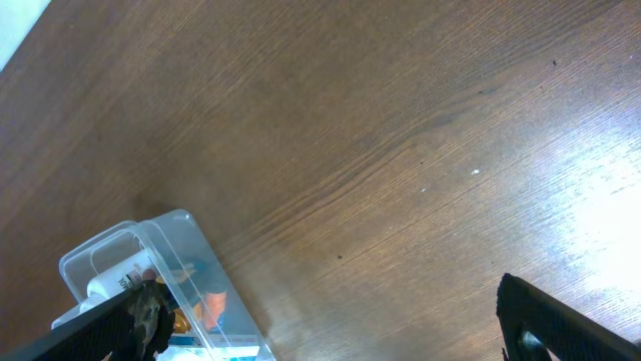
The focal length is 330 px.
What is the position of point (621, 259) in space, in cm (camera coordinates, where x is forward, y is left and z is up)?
(33.1, -31.2, -8.2)

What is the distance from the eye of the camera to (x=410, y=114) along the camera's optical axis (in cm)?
34.6

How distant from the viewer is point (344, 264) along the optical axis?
0.40 meters

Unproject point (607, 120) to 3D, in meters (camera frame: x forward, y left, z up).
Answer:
(0.308, -0.277, 0.056)

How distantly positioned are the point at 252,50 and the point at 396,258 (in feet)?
0.95

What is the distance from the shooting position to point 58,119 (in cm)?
44.9

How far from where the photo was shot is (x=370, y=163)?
0.37 m

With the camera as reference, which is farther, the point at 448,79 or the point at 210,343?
the point at 210,343

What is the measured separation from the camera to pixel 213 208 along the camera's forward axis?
16.64 inches

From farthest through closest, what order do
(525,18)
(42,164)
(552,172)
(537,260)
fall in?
(42,164), (537,260), (552,172), (525,18)

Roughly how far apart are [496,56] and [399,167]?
0.14 metres

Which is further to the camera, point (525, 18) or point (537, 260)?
point (537, 260)

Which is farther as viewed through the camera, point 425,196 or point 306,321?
point 306,321

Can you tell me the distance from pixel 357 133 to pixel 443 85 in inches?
3.98

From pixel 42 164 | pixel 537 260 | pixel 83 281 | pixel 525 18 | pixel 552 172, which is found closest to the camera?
pixel 525 18

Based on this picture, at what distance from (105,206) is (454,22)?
50.0cm

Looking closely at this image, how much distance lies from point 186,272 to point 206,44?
0.27 metres

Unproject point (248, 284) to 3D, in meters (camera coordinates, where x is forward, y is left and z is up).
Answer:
(0.435, 0.092, -0.140)

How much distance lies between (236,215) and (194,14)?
24.4cm

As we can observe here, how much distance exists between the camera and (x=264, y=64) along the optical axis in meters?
0.37

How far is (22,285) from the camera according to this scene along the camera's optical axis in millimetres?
535

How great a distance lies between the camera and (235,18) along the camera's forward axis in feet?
1.20

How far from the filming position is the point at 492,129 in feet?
1.09
